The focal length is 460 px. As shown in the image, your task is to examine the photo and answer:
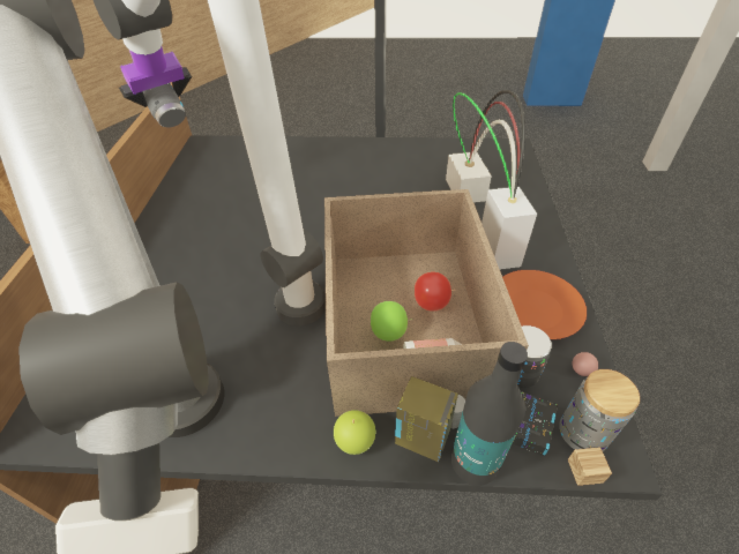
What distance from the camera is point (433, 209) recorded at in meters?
0.98

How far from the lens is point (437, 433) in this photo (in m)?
0.67

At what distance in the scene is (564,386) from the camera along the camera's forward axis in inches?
32.55

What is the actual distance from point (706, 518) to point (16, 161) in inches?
78.66

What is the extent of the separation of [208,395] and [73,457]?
231 millimetres

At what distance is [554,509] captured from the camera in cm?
153.2

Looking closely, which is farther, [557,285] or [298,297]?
[557,285]

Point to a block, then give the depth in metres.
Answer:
[589, 466], 0.687 metres

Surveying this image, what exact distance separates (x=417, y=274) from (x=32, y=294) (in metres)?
0.75

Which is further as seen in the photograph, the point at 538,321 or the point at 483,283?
the point at 538,321

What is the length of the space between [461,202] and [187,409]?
0.66 m

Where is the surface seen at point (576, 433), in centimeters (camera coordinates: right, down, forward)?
(32.2, 24.3, 71.5)

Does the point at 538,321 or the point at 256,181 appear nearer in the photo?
the point at 256,181

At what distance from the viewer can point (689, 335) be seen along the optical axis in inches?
79.35

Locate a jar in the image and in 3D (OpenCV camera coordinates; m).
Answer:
(599,410), at (0.328, 0.190, 0.655)

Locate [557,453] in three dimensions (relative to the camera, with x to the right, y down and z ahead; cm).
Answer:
(30.3, 28.4, 74.3)

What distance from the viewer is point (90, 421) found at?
0.37 m

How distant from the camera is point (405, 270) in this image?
3.391 ft

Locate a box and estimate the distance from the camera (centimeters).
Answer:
(536, 425), 74.7 centimeters

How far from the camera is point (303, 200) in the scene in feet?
4.03
